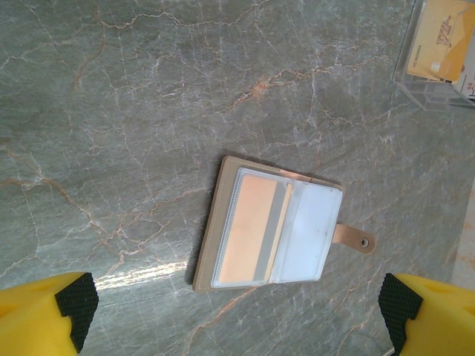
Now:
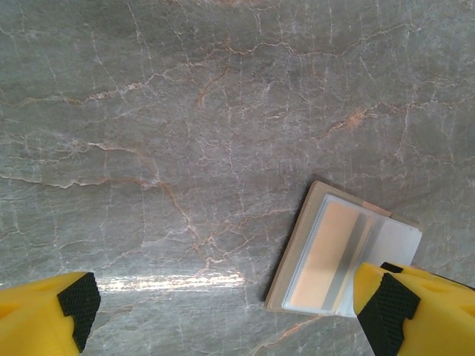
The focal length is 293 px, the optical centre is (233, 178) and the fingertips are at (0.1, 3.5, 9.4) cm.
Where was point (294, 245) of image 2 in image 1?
[214, 223]
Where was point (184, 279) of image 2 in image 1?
[97, 278]
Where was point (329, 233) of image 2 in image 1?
[249, 206]
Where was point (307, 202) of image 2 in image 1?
[220, 179]
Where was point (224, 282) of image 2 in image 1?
[145, 273]
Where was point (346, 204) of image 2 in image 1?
[262, 175]
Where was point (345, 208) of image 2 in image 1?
[261, 179]
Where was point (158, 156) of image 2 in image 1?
[36, 151]
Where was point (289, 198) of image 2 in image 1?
[202, 177]
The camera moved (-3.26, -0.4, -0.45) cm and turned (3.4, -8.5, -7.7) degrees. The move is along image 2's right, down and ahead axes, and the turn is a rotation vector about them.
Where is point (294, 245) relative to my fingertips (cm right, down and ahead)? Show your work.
Same point in image 1: (214, 223)
Lens distortion: small
With the camera's turn undone = (214, 223) rotated by (-3.4, 8.5, 7.7) degrees = (250, 241)
Shift in x = 250 − 294 = -44 px
Pixels from centre = 250 − 233 = 17 px
Depth = (focal length × move right − pixels from centre × move ahead) / shift = (293 × (-3.26) − 17 × (-0.45)) / (-44) = (-955.18 − (-7.65)) / (-44) = -947.53 / (-44) = 21.5 cm
Right of the camera = (x − centre x) × depth / focal length = (294 − 233) × 21.5 / 293 = 4.5 cm
Down from the camera = (y − centre y) × depth / focal length = (245 − 178) × 21.5 / 293 = 4.9 cm
Offset = (right, down, depth) − fingertips = (4.5, 4.9, 21.5) − (0.1, 3.5, 9.4) = (4.4, 1.4, 12.1) cm
Between the fingers? no
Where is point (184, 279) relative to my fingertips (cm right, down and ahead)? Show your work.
Same point in image 1: (97, 278)
Lens distortion: small
With the camera's turn undone = (97, 278) rotated by (-3.4, 8.5, 7.7) degrees = (132, 276)
Shift in x = 132 − 184 = -52 px
Pixels from centre = 132 − 233 = -101 px
Depth = (focal length × move right − pixels from centre × move ahead) / shift = (293 × (-3.26) − (-101) × (-0.45)) / (-52) = (-955.18 − 45.45) / (-52) = -1000.63 / (-52) = 19.2 cm
Right of the camera = (x − centre x) × depth / focal length = (184 − 233) × 19.2 / 293 = -3.2 cm
Down from the camera = (y − centre y) × depth / focal length = (279 − 178) × 19.2 / 293 = 6.6 cm
Offset = (right, down, depth) − fingertips = (-3.2, 6.6, 19.2) − (0.1, 3.5, 9.4) = (-3.3, 3.1, 9.8) cm
Between the fingers? no
